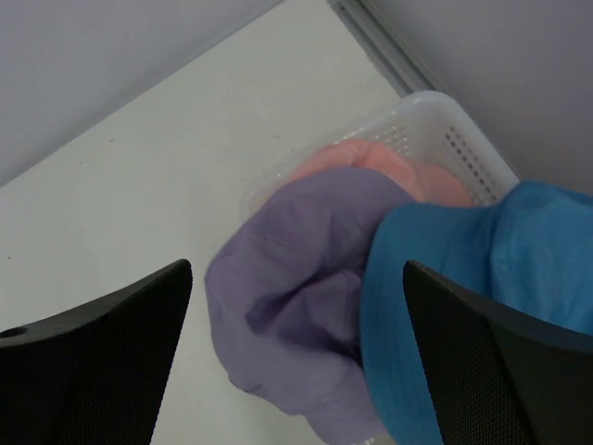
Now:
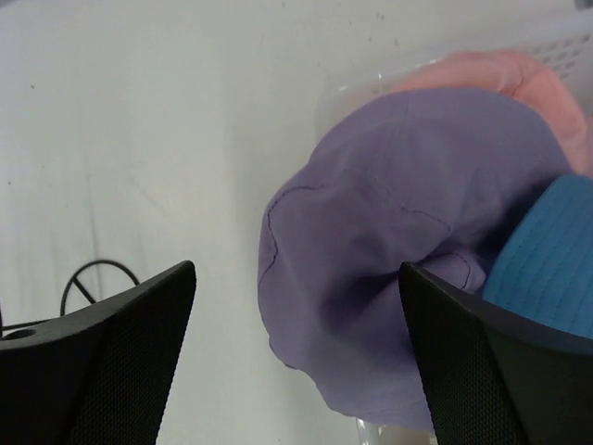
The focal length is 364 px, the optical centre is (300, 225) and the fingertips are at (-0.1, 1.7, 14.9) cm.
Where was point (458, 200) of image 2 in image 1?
[325, 236]
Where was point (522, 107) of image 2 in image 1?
[368, 170]
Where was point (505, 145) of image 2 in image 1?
[357, 196]
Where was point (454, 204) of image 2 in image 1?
[323, 239]
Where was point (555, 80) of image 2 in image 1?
[385, 149]
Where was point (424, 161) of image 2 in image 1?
[300, 218]
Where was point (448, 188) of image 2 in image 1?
[319, 230]
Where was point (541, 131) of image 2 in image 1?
[384, 182]
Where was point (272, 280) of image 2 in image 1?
[220, 327]
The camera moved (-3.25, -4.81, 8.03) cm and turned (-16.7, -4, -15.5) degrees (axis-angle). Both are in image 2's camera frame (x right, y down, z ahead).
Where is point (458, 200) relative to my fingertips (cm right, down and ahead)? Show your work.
Match in image 1: (325, 236)
Lens distortion: small
With the camera's turn undone = (325, 236) rotated by (16.7, 4, 15.5) degrees = (362, 139)
Parallax in x = 362 − 458 = -96 px
Pixels from centre = 362 − 300 = 62 px
Depth = (focal length × move right − pixels from centre × move ahead) / parallax = (364 × (-3.25) − 62 × 8.03) / (-96) = (-1183 − 497.86) / (-96) = -1680.86 / (-96) = 17.5 cm
Right of the camera = (x − centre x) × depth / focal length = (458 − 300) × 17.5 / 364 = 7.6 cm
Down from the camera = (y − centre y) × depth / focal length = (200 − 225) × 17.5 / 364 = -1.2 cm
Offset = (right, down, depth) − fingertips = (7.6, -1.2, 17.5) − (-0.1, 1.7, 14.9) = (7.7, -2.9, 2.6) cm
Between the fingers? no
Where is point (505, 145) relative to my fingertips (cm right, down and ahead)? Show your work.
Match in image 1: (357, 196)
Lens distortion: small
With the camera's turn undone = (357, 196) rotated by (16.7, 4, 15.5) degrees = (409, 105)
Parallax in x = 409 − 505 = -96 px
Pixels from centre = 409 − 300 = 109 px
Depth = (focal length × move right − pixels from centre × move ahead) / parallax = (364 × (-3.25) − 109 × 8.03) / (-96) = (-1183 − 875.27) / (-96) = -2058.27 / (-96) = 21.4 cm
Right of the camera = (x − centre x) × depth / focal length = (505 − 300) × 21.4 / 364 = 12.1 cm
Down from the camera = (y − centre y) × depth / focal length = (145 − 225) × 21.4 / 364 = -4.7 cm
Offset = (right, down, depth) − fingertips = (12.1, -4.7, 21.4) − (-0.1, 1.7, 14.9) = (12.2, -6.4, 6.5) cm
Between the fingers? no
